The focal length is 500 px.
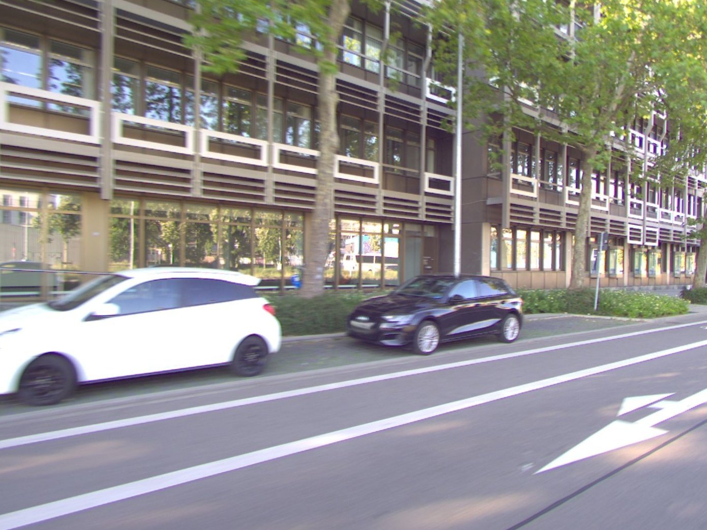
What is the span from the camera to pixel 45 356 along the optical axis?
18.7 feet

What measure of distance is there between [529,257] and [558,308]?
820 centimetres

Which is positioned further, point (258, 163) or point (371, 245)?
point (371, 245)

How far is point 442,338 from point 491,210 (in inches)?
558

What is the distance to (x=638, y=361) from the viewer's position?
828 cm

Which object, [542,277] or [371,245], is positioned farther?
[371,245]

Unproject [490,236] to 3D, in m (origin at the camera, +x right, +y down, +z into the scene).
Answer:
(6.19, -1.25, 22.39)

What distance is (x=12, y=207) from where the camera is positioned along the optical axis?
45.1 feet

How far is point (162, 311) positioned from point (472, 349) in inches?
235

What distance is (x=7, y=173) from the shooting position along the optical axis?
500 inches

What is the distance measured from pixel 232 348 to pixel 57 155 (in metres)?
10.5

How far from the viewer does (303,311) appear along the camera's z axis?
10.9 metres

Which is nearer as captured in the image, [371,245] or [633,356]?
[633,356]

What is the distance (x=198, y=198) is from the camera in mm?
16668

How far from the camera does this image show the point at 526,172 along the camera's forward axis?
26.3 metres

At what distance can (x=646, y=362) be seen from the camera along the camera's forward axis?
324 inches

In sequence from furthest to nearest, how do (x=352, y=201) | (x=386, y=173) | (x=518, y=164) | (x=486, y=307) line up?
(x=518, y=164)
(x=386, y=173)
(x=352, y=201)
(x=486, y=307)

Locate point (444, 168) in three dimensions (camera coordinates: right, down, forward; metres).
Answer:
(4.36, -4.41, 23.84)

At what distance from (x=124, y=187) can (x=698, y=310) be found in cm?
2028

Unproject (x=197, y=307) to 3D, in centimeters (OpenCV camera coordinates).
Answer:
(-205, 54, 677)

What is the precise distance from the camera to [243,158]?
1650cm

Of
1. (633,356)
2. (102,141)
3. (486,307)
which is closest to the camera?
(633,356)

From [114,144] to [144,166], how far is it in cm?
99
